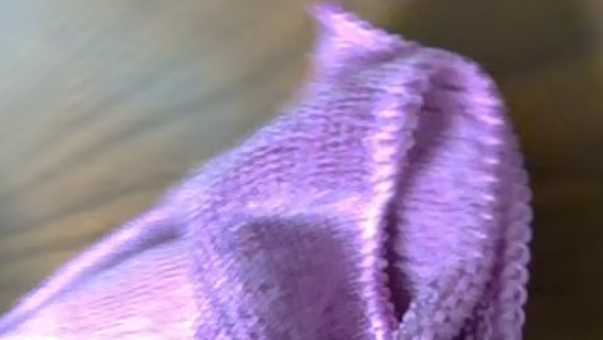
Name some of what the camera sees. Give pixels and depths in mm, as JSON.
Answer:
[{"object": "cloth", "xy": [290, 318], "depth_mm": 120}]

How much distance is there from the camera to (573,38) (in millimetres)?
99

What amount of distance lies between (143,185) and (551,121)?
129 millimetres

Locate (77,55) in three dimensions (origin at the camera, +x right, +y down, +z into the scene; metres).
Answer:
(-0.074, -0.038, 0.227)

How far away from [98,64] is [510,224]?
6.34 inches

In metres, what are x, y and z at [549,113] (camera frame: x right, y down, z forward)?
(0.043, -0.010, 0.101)

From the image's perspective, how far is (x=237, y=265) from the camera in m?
0.130

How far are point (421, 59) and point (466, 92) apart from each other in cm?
1.4

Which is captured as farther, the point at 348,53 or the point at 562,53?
the point at 348,53

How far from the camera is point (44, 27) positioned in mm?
247

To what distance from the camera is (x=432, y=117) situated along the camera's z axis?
110 millimetres

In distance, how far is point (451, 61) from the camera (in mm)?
112

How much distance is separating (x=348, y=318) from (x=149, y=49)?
115 mm

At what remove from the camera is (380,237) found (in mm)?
113

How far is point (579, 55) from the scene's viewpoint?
0.098 metres

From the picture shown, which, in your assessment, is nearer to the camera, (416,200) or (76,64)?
(416,200)

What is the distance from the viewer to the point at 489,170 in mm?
99

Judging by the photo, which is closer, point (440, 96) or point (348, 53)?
point (440, 96)
